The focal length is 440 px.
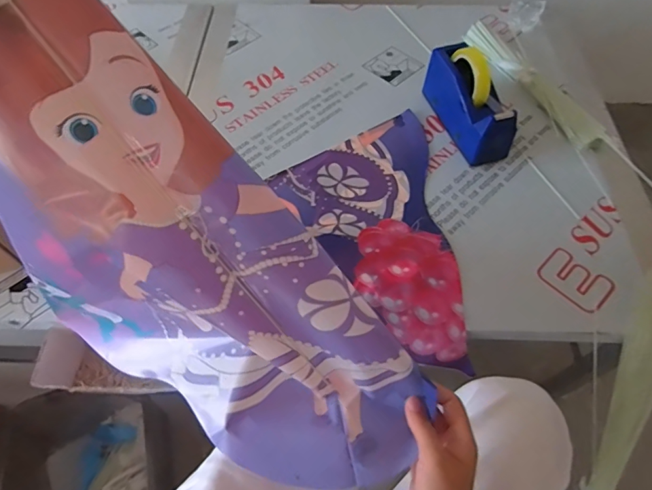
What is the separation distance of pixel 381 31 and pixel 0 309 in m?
0.864

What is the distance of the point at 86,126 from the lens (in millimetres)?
260

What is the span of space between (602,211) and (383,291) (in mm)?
383

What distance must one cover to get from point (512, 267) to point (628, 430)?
0.300 metres

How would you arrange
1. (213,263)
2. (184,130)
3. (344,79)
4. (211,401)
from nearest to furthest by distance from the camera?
(184,130) → (213,263) → (211,401) → (344,79)

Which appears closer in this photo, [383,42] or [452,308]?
[452,308]

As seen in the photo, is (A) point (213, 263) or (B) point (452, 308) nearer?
(A) point (213, 263)

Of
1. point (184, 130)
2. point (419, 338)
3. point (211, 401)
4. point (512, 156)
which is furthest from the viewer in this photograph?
point (512, 156)

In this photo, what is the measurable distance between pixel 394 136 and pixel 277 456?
0.571m

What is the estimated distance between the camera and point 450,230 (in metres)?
0.684

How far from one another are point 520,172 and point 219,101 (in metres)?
0.559

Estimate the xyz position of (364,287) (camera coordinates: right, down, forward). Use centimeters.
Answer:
(5.5, 6.0, 63.1)

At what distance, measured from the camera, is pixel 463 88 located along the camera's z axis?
74.4cm

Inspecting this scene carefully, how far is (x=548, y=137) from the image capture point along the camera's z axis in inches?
30.72

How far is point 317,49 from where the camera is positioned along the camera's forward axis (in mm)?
920

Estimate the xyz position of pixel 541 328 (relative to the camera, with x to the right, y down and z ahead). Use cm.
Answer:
(28.8, 11.2, 59.2)

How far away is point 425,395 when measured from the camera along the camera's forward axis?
40.0cm

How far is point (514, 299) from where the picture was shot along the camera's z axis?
2.025 ft

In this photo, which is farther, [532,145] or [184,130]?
[532,145]

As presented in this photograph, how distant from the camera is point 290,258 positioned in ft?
1.042

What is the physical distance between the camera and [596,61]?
1.502 metres

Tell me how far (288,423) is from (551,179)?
1.938ft

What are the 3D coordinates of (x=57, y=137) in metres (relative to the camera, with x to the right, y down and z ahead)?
(-0.157, -0.063, 0.259)
